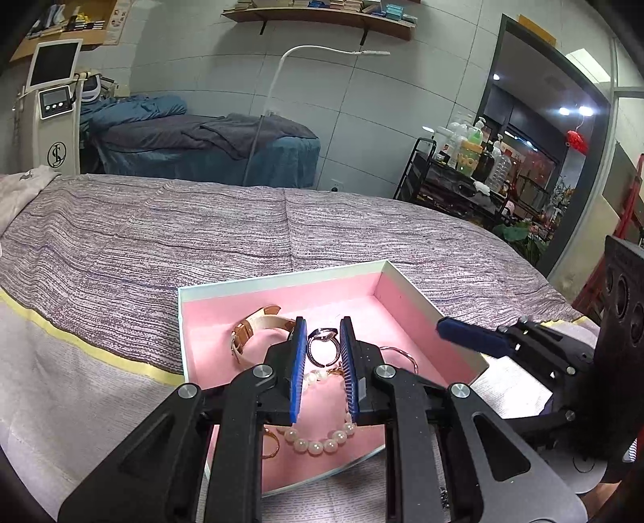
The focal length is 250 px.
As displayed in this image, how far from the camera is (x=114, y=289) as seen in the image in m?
0.18

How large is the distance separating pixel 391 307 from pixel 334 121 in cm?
132.8

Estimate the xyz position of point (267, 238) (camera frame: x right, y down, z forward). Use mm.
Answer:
(-70, -28, 320)

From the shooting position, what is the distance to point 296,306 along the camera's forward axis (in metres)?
0.22

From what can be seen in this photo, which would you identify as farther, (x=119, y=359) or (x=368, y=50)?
(x=368, y=50)

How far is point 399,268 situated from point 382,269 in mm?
83

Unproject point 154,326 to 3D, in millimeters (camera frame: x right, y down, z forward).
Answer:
(-141, 56, 169)

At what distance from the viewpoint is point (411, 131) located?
3.833 feet

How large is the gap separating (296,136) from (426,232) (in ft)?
2.53

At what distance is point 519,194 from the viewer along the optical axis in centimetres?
328.7

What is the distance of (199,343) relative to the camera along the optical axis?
174mm

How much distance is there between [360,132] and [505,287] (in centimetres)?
118.9

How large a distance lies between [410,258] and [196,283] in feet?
0.92

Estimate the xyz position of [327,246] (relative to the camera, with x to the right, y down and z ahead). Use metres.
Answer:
(0.008, -0.019, 0.335)

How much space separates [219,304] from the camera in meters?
0.18

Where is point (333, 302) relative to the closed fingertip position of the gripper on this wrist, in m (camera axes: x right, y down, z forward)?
(0.012, 0.008, 0.115)

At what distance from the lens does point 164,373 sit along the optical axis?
0.466 ft

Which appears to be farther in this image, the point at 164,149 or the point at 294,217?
the point at 164,149

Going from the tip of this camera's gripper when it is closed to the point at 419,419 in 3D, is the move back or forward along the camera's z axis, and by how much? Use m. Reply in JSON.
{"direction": "back", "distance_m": 0.075}

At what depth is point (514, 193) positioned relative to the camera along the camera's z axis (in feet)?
10.91

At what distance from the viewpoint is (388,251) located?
1.136 ft

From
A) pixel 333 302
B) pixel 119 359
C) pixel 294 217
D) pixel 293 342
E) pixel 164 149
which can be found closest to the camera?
pixel 293 342

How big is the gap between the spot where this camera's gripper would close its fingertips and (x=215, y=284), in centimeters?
9.1

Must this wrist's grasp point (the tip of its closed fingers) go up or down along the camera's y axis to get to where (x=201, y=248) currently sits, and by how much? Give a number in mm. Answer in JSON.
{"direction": "up", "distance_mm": 49}

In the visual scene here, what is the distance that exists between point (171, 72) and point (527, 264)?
2543 millimetres

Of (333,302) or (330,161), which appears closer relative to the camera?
(333,302)

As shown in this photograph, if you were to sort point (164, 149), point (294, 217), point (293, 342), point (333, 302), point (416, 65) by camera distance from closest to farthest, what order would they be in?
point (293, 342), point (333, 302), point (294, 217), point (164, 149), point (416, 65)
